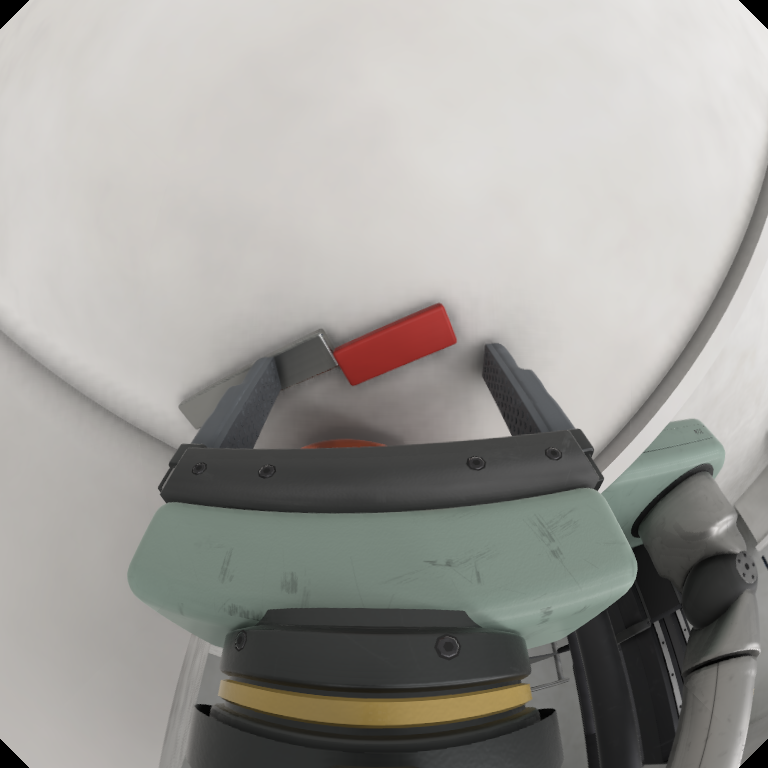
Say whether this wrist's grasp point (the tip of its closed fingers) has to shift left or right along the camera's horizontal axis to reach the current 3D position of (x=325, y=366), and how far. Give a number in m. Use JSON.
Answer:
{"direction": "left", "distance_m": 0.028}

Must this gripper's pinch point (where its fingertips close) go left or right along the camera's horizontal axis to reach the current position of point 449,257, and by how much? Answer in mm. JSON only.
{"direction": "right", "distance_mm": 33}

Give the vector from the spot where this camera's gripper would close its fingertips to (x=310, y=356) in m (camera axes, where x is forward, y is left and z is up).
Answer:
(-0.004, 0.035, 0.005)

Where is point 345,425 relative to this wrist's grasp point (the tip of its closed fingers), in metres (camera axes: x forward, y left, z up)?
(0.029, 0.021, -0.035)

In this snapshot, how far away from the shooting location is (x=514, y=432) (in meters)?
0.121

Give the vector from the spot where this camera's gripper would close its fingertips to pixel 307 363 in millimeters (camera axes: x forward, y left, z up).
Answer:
(-2, 38, 1)

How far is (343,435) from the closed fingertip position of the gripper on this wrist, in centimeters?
5.8

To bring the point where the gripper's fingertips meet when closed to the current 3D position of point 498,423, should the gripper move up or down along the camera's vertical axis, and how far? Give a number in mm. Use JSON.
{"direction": "down", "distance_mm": 34}

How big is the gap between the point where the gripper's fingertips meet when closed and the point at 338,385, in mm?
29

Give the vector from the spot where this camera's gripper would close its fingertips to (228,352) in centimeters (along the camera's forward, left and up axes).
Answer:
(0.4, 8.8, 0.9)

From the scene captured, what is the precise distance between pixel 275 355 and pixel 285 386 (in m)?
0.019

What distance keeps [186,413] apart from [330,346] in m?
0.115

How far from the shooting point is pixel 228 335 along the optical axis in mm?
162

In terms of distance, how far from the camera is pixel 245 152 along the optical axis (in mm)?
111

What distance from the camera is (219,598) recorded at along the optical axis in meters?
0.042

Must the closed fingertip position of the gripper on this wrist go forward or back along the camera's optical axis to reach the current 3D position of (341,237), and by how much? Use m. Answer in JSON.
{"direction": "back", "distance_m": 0.029}

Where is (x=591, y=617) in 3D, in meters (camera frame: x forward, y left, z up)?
(0.046, -0.046, -0.052)

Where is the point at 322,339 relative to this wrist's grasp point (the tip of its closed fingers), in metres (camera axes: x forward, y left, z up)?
(-0.009, 0.028, 0.013)

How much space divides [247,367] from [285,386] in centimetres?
2.5

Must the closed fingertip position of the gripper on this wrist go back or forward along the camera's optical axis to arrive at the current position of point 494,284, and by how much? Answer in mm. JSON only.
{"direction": "back", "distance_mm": 20}
